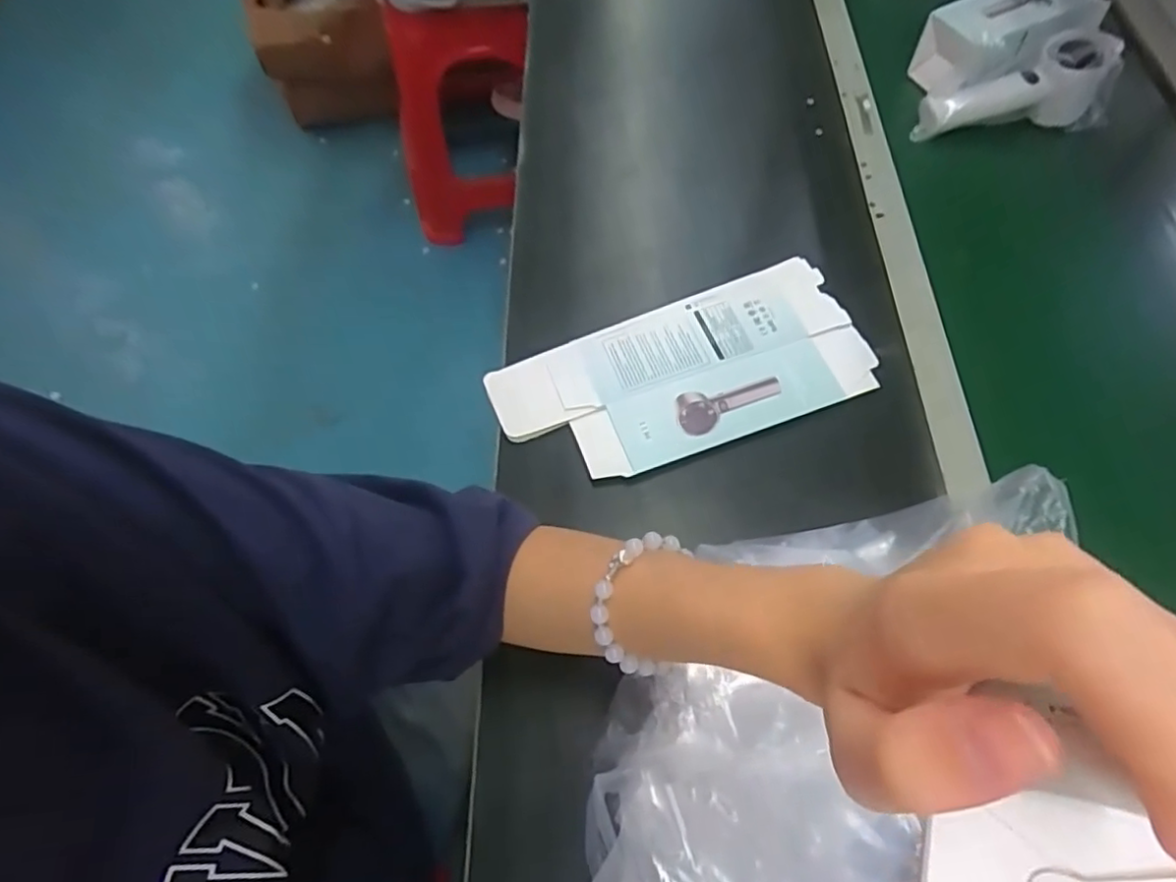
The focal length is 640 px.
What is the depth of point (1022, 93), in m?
0.558
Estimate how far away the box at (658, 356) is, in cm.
47.4
